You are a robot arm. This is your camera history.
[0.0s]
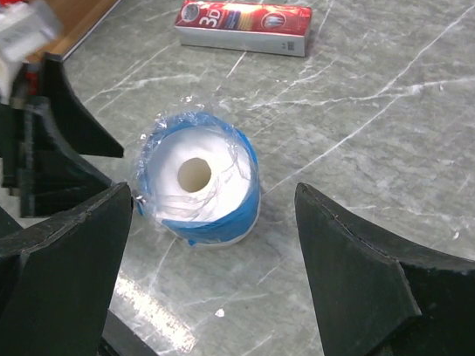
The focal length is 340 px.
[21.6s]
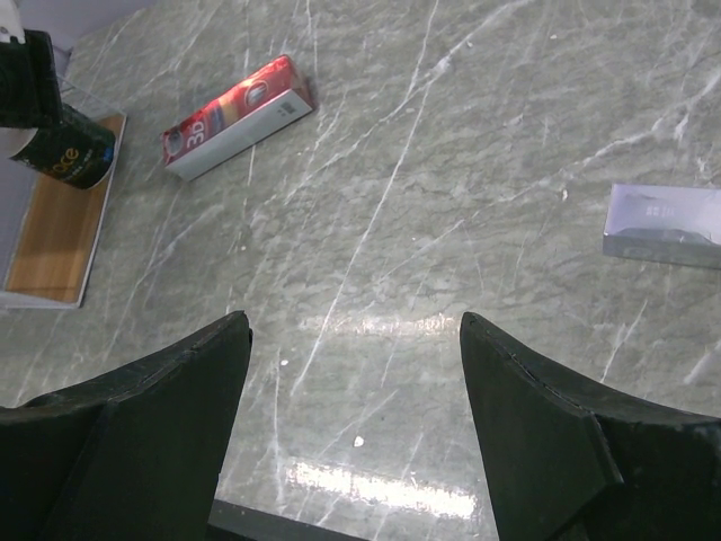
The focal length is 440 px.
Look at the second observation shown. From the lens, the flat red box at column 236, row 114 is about four hundred ninety-eight millimetres away.
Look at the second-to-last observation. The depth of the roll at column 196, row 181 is three hundred twenty-six millimetres.
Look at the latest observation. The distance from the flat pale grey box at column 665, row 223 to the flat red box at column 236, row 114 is four hundred twenty-eight millimetres.
